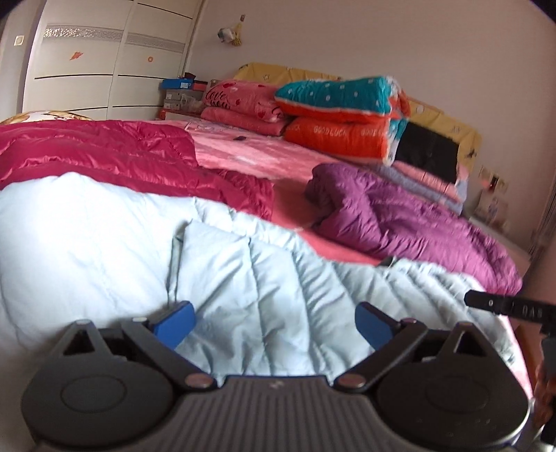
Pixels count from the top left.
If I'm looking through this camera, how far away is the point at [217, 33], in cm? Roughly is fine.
Around 179 centimetres.
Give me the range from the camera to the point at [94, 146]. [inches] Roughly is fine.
Roughly 7 inches.
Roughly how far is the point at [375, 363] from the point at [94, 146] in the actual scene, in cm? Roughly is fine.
~26 centimetres
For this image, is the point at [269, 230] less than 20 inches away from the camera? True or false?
True
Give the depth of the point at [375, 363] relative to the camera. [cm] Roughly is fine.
The camera is 7 centimetres from the point at [375, 363].
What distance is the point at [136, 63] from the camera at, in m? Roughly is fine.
About 1.60 metres from the camera.
